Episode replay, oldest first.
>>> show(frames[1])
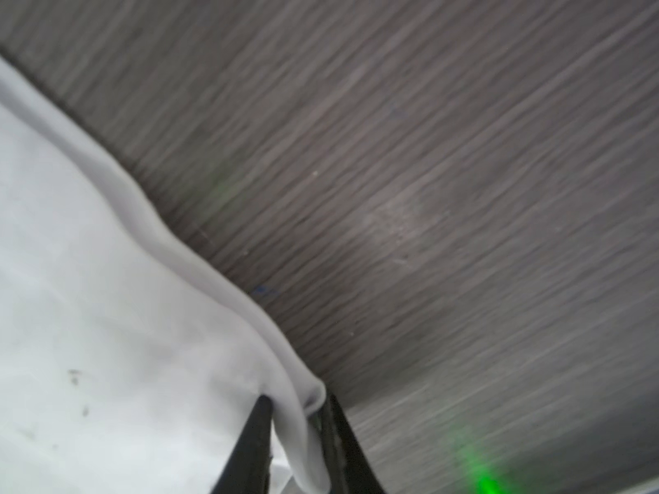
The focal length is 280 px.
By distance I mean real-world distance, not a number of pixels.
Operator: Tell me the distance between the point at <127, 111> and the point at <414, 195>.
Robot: 67mm
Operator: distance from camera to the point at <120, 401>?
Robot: 85mm
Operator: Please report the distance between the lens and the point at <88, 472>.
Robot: 95mm
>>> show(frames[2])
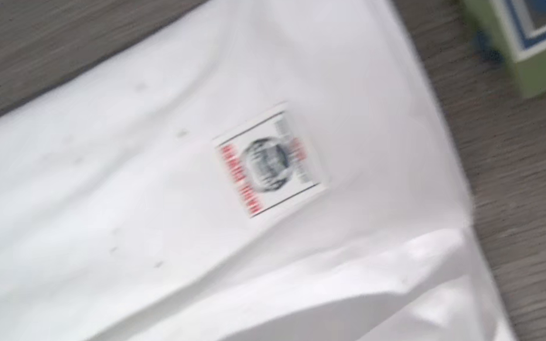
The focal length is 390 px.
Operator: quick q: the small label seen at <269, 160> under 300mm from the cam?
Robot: yes
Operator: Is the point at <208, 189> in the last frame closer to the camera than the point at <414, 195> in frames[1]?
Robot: no
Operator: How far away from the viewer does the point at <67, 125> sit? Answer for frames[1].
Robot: 56mm
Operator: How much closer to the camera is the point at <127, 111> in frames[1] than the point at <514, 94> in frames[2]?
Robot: 93mm
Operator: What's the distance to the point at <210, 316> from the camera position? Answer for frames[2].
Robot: 199mm
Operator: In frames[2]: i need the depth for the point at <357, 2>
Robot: 175mm
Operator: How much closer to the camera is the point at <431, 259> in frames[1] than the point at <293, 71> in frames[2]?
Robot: 111mm
